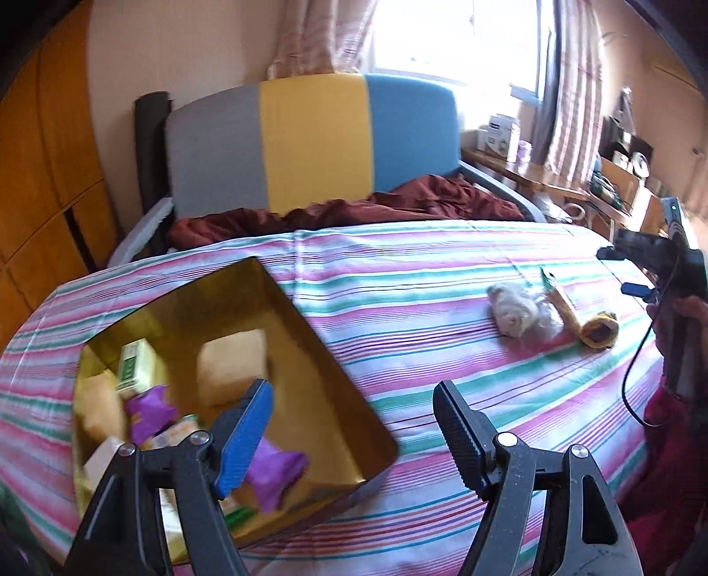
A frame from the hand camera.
### Is distance camera to the green-white carton smaller than 0.4 metres? Reply YES or NO.
YES

### Camera distance of pixel <266, 216> (m)?
0.539 metres

### Point to a maroon cloth.
<345, 208>

